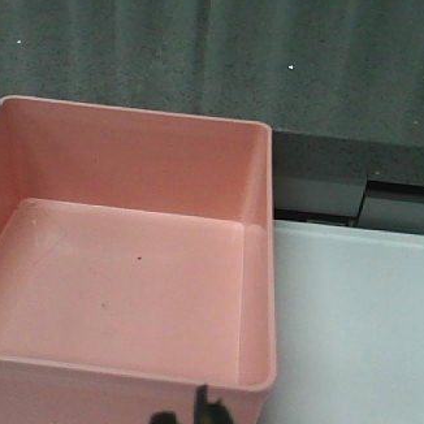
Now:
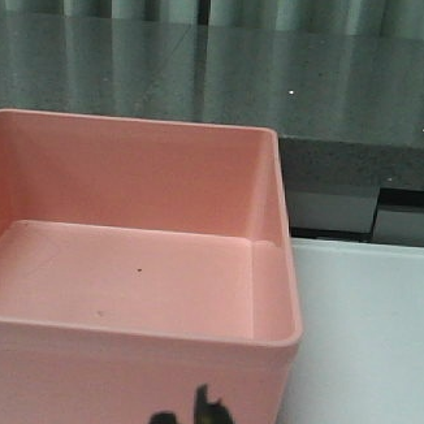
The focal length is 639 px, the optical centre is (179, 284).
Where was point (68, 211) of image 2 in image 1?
[72, 192]
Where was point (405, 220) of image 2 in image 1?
[390, 207]
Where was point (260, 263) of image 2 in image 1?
[250, 261]
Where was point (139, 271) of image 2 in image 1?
[139, 258]
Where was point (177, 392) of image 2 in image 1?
hidden
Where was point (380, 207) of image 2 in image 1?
[367, 194]
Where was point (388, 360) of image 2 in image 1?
[359, 357]
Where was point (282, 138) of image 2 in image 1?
[277, 132]
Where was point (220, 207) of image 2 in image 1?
[216, 193]
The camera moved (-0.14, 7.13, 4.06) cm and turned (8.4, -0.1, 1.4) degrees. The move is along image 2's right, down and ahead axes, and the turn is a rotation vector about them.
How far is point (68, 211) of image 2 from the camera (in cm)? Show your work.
In image 1: (72, 192)
Lens distortion: small
Without the rotation = (72, 192) rotated by (-8.4, 0.1, -1.4) degrees = (73, 289)
Disparity in y = 289 - 211 = 78 px
Pixels from centre = 289 - 284 = 5 px
Depth = (focal length · move down - pixels from centre · move ahead) / disparity = (639 · 7.13 - 5 · 4.06) / 78 = (4556.07 - 20.3) / 78 = 4535.77 / 78 = 58.2 cm
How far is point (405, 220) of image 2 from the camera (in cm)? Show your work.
In image 1: (390, 207)
Lens distortion: small
Without the rotation = (390, 207) rotated by (-8.4, 0.1, -1.4) degrees = (389, 296)
Disparity in y = 296 - 220 = 76 px
Pixels from centre = 296 - 284 = 12 px
Depth = (focal length · move down - pixels from centre · move ahead) / disparity = (639 · 7.13 - 12 · 4.06) / 76 = (4556.07 - 48.72) / 76 = 4507.35 / 76 = 59.3 cm
